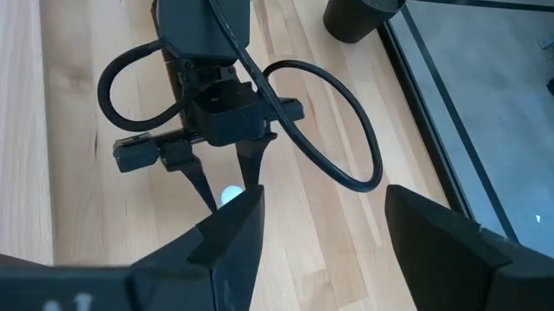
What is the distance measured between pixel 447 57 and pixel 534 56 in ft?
3.48

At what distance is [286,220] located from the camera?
0.41 metres

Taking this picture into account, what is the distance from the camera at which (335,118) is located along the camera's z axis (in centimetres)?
50.3

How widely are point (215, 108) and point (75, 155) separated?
0.691ft

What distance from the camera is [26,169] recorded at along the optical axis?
299mm

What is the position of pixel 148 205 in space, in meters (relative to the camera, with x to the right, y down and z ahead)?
(-0.142, 0.055, 0.366)

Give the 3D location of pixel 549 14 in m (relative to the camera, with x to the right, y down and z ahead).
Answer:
(2.631, -1.360, 2.919)

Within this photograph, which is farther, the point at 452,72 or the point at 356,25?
the point at 452,72

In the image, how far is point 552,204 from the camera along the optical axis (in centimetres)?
194.0

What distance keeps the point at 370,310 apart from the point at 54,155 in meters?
0.41

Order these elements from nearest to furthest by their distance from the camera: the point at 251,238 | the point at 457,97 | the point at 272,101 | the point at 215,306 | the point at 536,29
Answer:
the point at 215,306 < the point at 251,238 < the point at 272,101 < the point at 457,97 < the point at 536,29

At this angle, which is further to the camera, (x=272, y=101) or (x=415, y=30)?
(x=415, y=30)

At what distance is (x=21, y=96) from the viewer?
320 mm

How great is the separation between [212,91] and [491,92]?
247.9cm

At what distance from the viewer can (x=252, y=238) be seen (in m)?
0.09

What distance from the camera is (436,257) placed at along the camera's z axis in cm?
7.3

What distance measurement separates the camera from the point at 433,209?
83 mm

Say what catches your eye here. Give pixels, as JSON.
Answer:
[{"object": "bottle", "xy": [229, 197]}]
